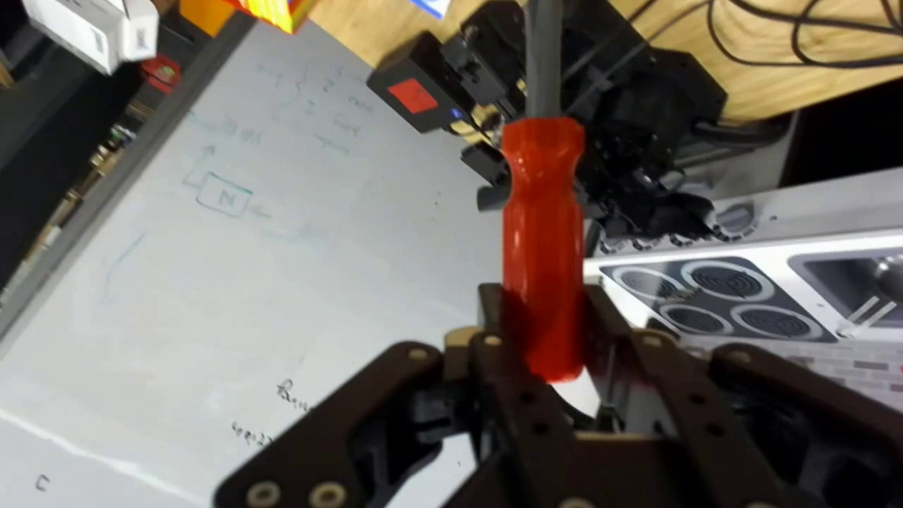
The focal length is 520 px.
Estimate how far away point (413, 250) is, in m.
1.247
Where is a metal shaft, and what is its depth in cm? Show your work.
Pixel: (543, 70)
Edges: (525, 58), (560, 58)
Apparent span = 560 - 525 = 35 px
Actual span ≈ 1.1 cm
Depth = focal length · actual span / apparent span = 520 · 1.1 / 35 = 16.3 cm
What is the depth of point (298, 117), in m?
1.207
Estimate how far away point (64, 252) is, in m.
1.023
